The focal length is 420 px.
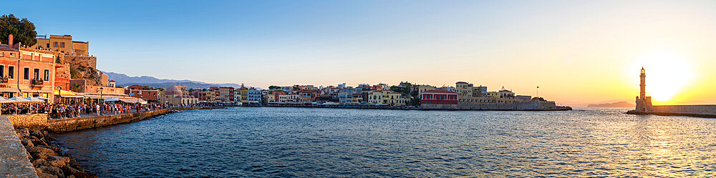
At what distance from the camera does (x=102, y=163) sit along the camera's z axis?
15297mm

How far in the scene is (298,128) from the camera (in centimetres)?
3516

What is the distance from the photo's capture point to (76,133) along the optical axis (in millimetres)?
24719

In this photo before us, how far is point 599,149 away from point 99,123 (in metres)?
31.9

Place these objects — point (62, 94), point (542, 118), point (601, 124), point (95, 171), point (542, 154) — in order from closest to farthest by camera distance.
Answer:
1. point (95, 171)
2. point (542, 154)
3. point (62, 94)
4. point (601, 124)
5. point (542, 118)

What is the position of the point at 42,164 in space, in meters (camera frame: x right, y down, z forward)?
(-8.00, 1.91, 10.64)

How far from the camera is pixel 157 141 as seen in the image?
2252 cm

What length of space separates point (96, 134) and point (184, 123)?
568 inches

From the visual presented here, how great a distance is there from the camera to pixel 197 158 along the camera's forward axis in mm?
17172

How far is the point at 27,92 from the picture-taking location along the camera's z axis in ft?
96.3

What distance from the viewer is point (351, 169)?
15141 mm

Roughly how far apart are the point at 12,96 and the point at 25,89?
1013 mm

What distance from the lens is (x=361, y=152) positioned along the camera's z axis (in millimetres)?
19578

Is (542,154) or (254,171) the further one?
(542,154)

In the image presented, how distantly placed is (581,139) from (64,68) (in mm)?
55052

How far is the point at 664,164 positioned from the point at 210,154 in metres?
19.3

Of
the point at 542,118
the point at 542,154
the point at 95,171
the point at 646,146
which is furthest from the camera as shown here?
the point at 542,118

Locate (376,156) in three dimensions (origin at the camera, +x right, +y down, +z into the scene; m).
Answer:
(0.80, 2.96, 18.27)

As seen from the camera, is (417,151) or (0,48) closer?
(417,151)

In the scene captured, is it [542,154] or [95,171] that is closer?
[95,171]

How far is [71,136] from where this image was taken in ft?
74.8

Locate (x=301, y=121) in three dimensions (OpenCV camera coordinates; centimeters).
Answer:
(-622, 360, 4581)

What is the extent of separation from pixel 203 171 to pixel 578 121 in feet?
173
